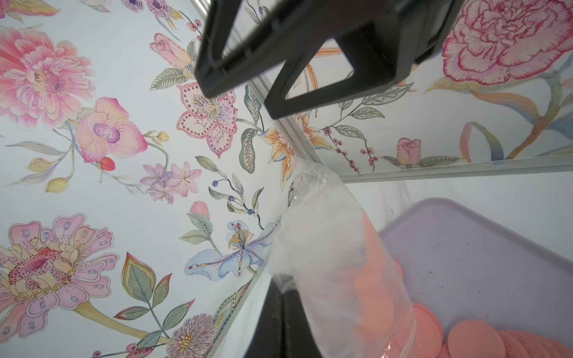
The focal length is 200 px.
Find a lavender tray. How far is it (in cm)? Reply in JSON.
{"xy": [478, 272], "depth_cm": 21.8}
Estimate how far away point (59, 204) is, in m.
0.291
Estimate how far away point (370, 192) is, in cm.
40.5
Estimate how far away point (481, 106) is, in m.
0.306
